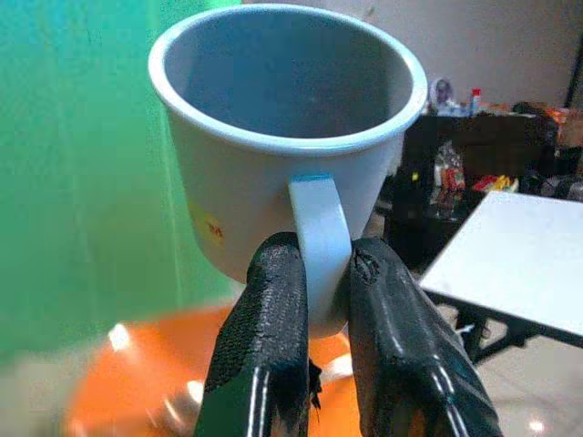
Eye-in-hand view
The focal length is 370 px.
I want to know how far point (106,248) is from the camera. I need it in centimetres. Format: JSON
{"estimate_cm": 35.6}
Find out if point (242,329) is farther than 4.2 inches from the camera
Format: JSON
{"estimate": false}
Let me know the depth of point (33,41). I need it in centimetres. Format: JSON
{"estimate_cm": 28.4}
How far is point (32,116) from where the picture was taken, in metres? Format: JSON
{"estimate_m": 0.296}
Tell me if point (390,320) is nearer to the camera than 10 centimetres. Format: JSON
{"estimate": true}
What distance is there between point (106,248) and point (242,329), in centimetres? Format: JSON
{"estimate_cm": 33.9}
